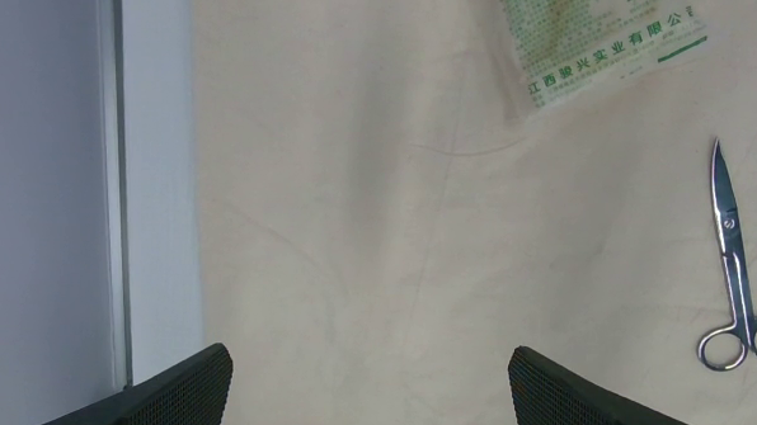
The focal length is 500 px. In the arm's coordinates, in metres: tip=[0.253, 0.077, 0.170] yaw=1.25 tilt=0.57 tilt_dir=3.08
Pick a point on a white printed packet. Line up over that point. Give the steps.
White printed packet: pixel (583, 33)
Going straight down, the gripper lands at: (414, 243)
Gap right in the picture: about 0.076 m
Gap up in the picture: about 0.107 m
Picture right, in the arm's axes = (cos(yaw), sin(yaw)) = (cos(1.25), sin(1.25)) = (0.315, 0.949)
Picture up, in the arm's axes = (-sin(yaw), cos(yaw)) = (-0.949, 0.315)
Move = gap right * picture right + gap up * picture up = 0.076 * (0.315, 0.949) + 0.107 * (-0.949, 0.315) = (-0.078, 0.106) m
Target = tip + move = (0.253, 0.077) + (-0.078, 0.106) = (0.175, 0.183) m
Distance to move = sqrt((-0.078)^2 + 0.106^2) = 0.132 m
Lined up before moving (within 0.02 m)? 0.132 >= 0.02, so no
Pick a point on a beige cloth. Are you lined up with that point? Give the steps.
Beige cloth: pixel (396, 236)
Going straight down, the gripper lands at: (414, 243)
Gap right in the picture: about -0.011 m
Gap up in the picture: about 0.004 m
Picture right, in the arm's axes = (cos(yaw), sin(yaw)) = (cos(1.25), sin(1.25)) = (0.315, 0.949)
Picture up, in the arm's axes = (-sin(yaw), cos(yaw)) = (-0.949, 0.315)
Move = gap right * picture right + gap up * picture up = -0.011 * (0.315, 0.949) + 0.004 * (-0.949, 0.315) = (-0.007, -0.009) m
Target = tip + move = (0.253, 0.077) + (-0.007, -0.009) = (0.246, 0.068) m
Distance to move = sqrt((-0.007)^2 + (-0.009)^2) = 0.011 m
Lined up (within 0.02 m)? 0.011 < 0.02, so yes
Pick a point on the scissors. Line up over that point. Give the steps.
Scissors: pixel (743, 327)
Going straight down, the gripper lands at: (414, 243)
Gap right in the picture: about 0.190 m
Gap up in the picture: about -0.041 m
Picture right, in the arm's axes = (cos(yaw), sin(yaw)) = (cos(1.25), sin(1.25)) = (0.315, 0.949)
Picture up, in the arm's axes = (-sin(yaw), cos(yaw)) = (-0.949, 0.315)
Move = gap right * picture right + gap up * picture up = 0.190 * (0.315, 0.949) + (-0.041) * (-0.949, 0.315) = (0.099, 0.167) m
Target = tip + move = (0.253, 0.077) + (0.099, 0.167) = (0.352, 0.244) m
Distance to move = sqrt(0.099^2 + 0.167^2) = 0.194 m
Lined up before moving (within 0.02 m)? 0.194 >= 0.02, so no
